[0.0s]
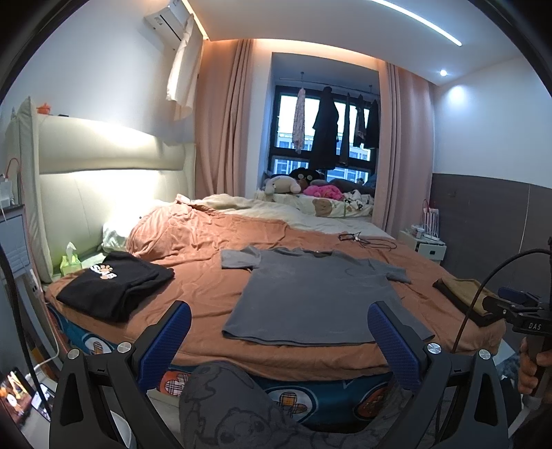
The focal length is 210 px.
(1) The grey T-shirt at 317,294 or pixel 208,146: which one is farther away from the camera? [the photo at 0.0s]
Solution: pixel 208,146
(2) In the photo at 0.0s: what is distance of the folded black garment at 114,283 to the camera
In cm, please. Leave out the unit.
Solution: 42.4
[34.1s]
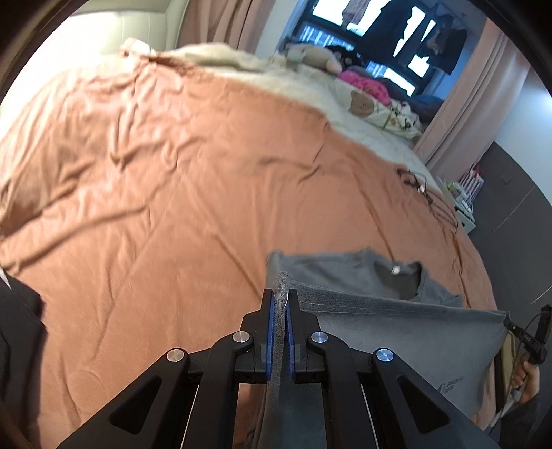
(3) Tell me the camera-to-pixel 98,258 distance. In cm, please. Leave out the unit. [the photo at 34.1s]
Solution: 20.2
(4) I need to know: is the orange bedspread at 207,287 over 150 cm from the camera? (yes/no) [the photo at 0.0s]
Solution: No.
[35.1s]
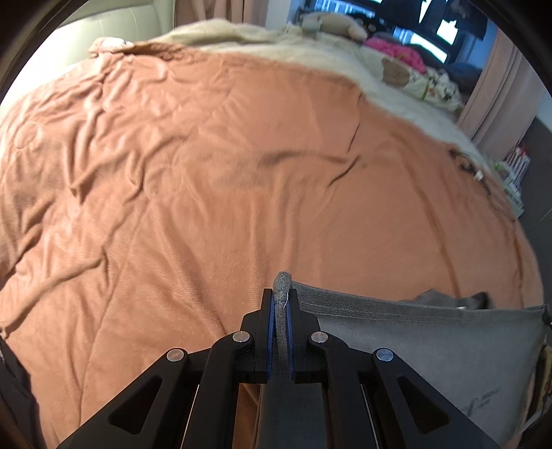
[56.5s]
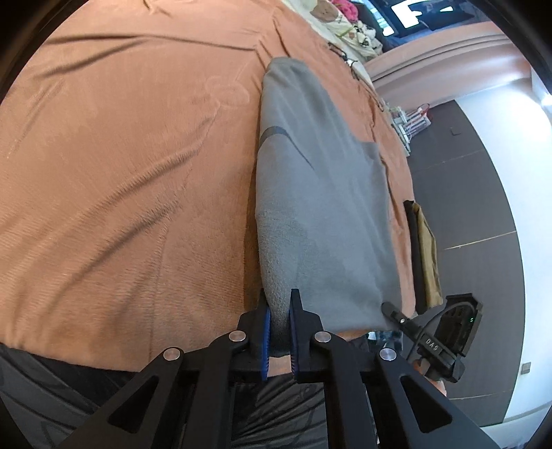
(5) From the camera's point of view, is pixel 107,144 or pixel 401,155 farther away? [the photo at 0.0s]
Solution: pixel 401,155
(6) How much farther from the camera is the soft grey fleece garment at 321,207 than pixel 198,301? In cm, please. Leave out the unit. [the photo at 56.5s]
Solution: 7.8
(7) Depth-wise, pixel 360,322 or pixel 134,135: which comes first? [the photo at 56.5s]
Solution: pixel 134,135
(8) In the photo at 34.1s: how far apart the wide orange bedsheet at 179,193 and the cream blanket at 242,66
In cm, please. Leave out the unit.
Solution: 72.2
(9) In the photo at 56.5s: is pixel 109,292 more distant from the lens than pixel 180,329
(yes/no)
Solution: No.
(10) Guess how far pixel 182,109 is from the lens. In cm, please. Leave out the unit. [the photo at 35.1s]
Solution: 32.0
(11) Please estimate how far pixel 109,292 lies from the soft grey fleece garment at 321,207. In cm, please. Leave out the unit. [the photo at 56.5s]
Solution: 18.1
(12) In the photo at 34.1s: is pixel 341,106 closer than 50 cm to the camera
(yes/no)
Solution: No.
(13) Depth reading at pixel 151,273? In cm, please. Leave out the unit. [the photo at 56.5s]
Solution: 10.1
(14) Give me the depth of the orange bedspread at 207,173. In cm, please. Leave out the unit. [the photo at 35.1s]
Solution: 24.6
